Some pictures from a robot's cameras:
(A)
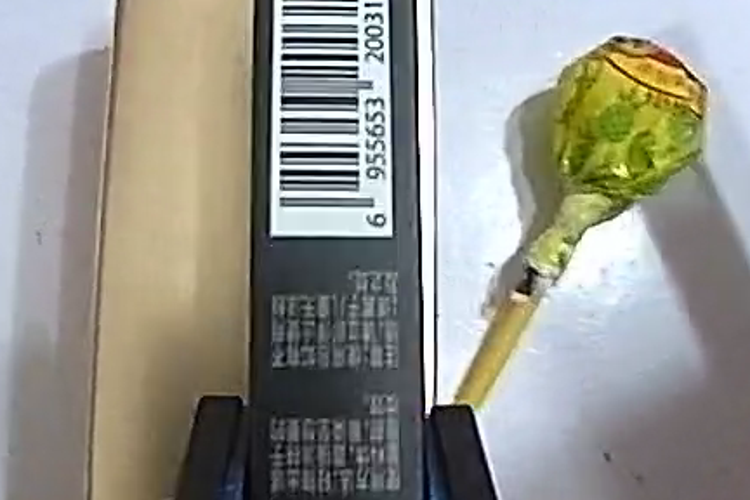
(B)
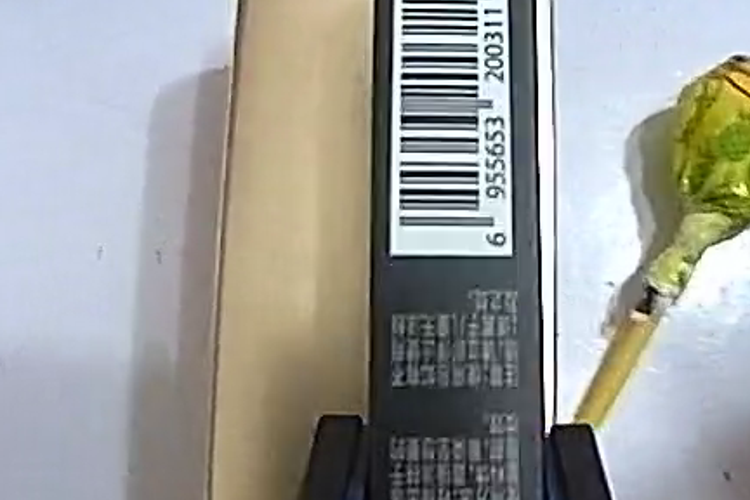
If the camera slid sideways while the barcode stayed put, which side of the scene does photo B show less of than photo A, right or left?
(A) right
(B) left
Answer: (A)
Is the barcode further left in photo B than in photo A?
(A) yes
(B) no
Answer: (B)
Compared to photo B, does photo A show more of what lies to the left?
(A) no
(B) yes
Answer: (A)
